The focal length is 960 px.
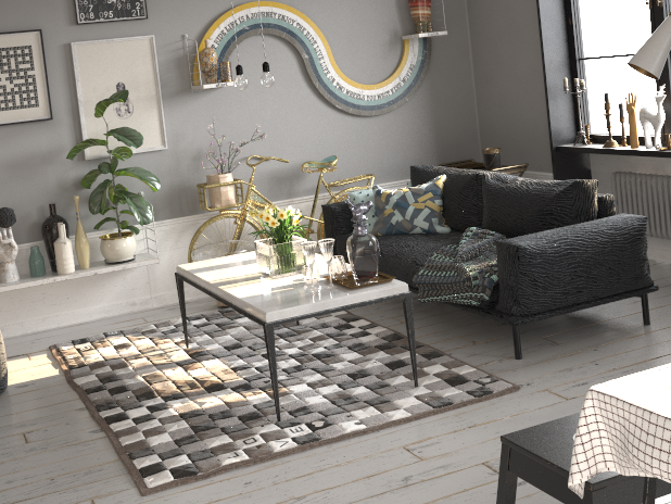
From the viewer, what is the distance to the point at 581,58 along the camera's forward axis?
6.81 m

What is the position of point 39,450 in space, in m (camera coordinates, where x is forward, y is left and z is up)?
(4.35, 1.31, -0.87)

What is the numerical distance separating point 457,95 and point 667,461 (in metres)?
5.93

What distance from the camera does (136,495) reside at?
379cm

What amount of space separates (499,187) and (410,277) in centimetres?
77

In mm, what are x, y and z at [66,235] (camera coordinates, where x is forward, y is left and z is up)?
(6329, 1776, 110)

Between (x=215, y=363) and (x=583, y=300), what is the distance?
77.1 inches

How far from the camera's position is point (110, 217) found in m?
6.37

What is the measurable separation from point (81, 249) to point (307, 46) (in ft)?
7.27

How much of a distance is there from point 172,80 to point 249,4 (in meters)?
0.80

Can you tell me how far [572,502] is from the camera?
2559 millimetres

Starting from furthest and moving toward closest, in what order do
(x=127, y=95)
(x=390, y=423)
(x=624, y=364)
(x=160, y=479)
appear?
1. (x=127, y=95)
2. (x=624, y=364)
3. (x=390, y=423)
4. (x=160, y=479)

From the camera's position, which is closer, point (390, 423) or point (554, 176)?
point (390, 423)

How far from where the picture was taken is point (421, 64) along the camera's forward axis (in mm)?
7436

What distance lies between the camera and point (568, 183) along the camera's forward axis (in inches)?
209

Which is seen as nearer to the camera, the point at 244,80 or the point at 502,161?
the point at 244,80

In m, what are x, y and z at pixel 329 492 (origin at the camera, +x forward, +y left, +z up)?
(3.65, 0.02, -0.87)

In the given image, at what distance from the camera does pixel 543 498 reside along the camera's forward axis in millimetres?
3453

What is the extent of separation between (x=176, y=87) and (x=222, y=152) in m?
0.58

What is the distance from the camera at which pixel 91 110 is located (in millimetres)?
6419

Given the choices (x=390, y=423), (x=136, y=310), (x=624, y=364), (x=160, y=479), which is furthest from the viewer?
(x=136, y=310)

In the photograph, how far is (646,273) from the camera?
5.13 meters

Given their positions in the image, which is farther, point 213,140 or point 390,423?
point 213,140
